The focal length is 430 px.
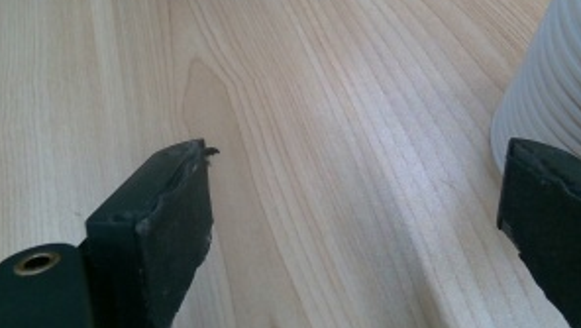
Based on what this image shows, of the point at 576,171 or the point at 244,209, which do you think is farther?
the point at 244,209

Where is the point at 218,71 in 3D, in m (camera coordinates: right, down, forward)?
(-0.033, -0.044, 0.203)

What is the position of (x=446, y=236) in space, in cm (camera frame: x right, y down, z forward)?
(5.7, 2.7, 15.3)

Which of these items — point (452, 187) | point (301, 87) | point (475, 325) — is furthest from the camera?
point (301, 87)

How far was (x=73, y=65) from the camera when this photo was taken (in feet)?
0.718

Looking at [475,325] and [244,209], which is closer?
[475,325]

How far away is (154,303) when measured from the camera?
71mm

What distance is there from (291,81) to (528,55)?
0.099 m

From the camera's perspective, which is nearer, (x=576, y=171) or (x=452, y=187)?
(x=576, y=171)

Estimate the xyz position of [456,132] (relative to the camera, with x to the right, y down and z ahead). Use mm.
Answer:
(68, -13, 170)

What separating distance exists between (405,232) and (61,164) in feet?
0.492

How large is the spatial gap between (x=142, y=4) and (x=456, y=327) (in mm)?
213

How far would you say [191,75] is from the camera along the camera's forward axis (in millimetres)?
204

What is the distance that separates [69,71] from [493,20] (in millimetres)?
208

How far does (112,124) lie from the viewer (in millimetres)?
200

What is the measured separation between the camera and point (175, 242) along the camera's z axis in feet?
0.260

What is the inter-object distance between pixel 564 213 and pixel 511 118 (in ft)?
0.265

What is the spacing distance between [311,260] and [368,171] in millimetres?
41

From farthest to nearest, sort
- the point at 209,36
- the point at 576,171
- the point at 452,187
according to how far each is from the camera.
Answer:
the point at 209,36
the point at 452,187
the point at 576,171

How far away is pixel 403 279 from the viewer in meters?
0.150

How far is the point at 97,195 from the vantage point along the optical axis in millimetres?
185

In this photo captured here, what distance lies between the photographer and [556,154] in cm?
8.4

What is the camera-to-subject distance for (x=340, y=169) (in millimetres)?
171
